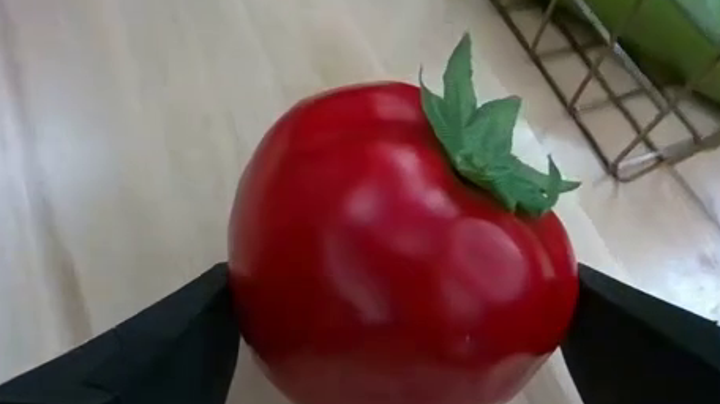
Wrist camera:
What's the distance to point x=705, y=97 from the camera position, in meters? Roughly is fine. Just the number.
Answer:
0.22
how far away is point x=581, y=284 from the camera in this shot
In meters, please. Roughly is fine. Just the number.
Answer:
0.10
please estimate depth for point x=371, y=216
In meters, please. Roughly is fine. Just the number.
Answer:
0.08
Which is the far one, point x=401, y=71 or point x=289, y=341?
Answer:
point x=401, y=71
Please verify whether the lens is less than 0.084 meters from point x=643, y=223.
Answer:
Nope.
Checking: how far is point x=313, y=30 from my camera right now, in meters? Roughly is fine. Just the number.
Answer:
0.20
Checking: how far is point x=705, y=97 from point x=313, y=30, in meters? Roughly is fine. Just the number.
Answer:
0.17
